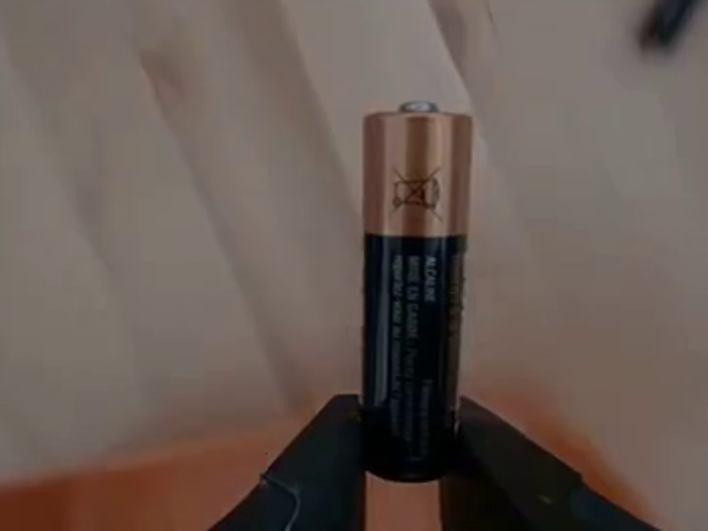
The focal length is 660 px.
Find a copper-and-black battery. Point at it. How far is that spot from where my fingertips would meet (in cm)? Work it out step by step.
Where the fingertips would meet: at (402, 416), depth ≈ 10.9 cm
Copper-and-black battery: at (415, 284), depth ≈ 8.3 cm
Forward = object depth - fingertip depth = 8.3 - 10.9 = -2.6 cm
Right of the fingertips ≈ -0.1 cm
Down from the fingertips ≈ -2.1 cm
Straight-line distance = √(forward² + right² + down²) = √((-2.6)² + (-0.1)² + (-2.1)²) = 3.3 cm
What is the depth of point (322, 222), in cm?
20.8
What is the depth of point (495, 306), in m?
0.197
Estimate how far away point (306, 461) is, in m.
0.078
